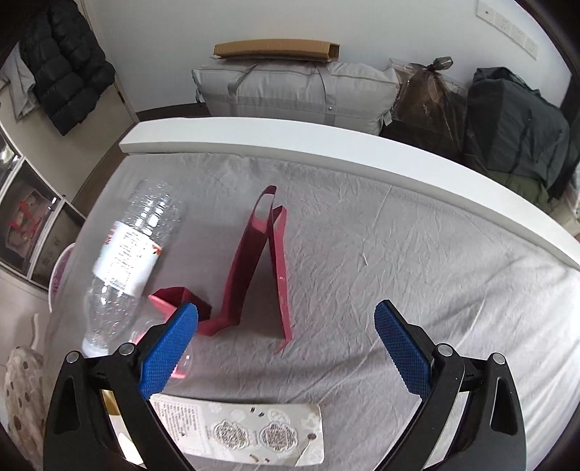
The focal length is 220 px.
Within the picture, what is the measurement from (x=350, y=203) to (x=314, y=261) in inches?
2.93

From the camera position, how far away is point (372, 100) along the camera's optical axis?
516 mm

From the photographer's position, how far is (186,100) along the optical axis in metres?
1.039

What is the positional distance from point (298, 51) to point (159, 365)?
722 mm

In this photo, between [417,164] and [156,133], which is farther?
[156,133]

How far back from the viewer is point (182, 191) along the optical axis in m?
0.255

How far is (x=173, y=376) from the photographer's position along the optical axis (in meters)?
0.165

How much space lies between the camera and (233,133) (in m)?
0.263

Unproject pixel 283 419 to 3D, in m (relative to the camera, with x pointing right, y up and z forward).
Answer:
(-0.001, -0.146, 0.142)

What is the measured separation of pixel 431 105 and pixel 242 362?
34.65 inches

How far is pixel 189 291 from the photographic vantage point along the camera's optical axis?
0.533 ft

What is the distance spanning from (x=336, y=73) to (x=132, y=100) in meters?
1.438

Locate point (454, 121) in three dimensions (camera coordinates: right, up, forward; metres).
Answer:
(0.614, 0.441, 0.547)

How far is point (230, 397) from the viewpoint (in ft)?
0.512

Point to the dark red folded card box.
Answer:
(243, 271)

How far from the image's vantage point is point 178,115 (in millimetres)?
1145

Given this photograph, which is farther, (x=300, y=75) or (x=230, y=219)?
(x=300, y=75)

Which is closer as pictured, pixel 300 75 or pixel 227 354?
pixel 227 354
